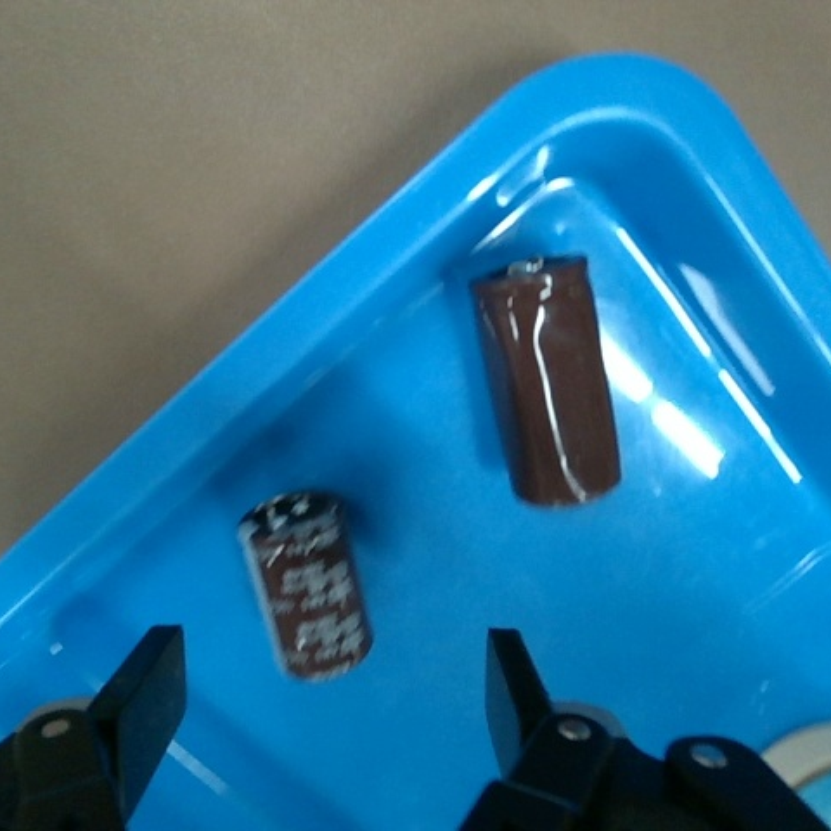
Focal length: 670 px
Tell me the sideways distance I'd have to cover to line up with the brown capacitor at column 537, row 315. Report lengths in cm. Answer in a sentence.
I need to move sideways to line up with the brown capacitor at column 537, row 315, and the move is 4.8 cm right.
Looking at the wrist feed, should the fingers be moved up or down to point at the brown capacitor at column 537, row 315? Answer in a sentence.
In the gripper's camera frame, the direction toward the brown capacitor at column 537, row 315 is up.
